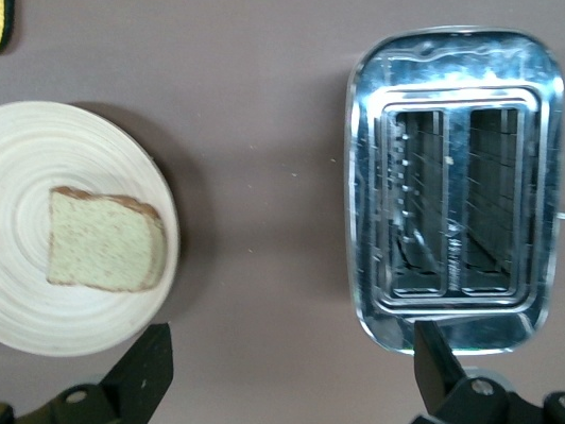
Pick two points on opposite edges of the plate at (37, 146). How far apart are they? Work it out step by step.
Real span ≈ 30.1 cm
Edge pixels: (78, 108), (78, 355)
Span in pixels = 355 - 108 = 247 px
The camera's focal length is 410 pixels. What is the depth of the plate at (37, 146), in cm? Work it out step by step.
Distance from the camera = focal length * real span / span in pixels = 410 * 30.1 / 247 = 50.0 cm
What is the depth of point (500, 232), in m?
0.325
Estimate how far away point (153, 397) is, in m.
0.132
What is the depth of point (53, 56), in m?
0.481
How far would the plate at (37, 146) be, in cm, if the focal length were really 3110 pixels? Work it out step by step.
Distance from the camera = focal length * real span / span in pixels = 3110 * 30.1 / 247 = 379.0 cm
